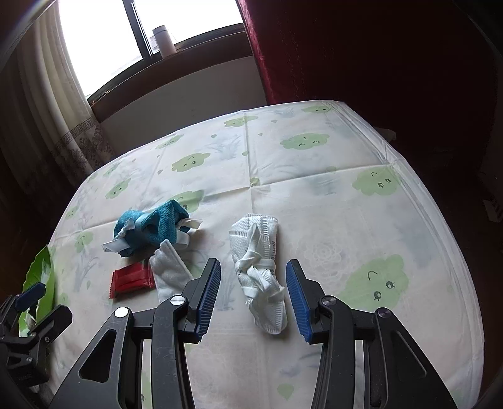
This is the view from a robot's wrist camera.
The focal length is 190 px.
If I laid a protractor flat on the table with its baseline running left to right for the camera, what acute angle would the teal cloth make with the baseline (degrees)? 2 deg
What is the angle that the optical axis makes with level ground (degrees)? 47 deg
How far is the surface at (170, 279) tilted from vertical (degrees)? 51 deg
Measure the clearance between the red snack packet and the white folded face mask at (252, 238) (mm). 87 millimetres
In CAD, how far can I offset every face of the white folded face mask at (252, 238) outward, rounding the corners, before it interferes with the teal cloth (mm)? 48 millimetres
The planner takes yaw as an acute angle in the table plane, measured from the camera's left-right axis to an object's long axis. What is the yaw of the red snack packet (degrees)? 17 deg
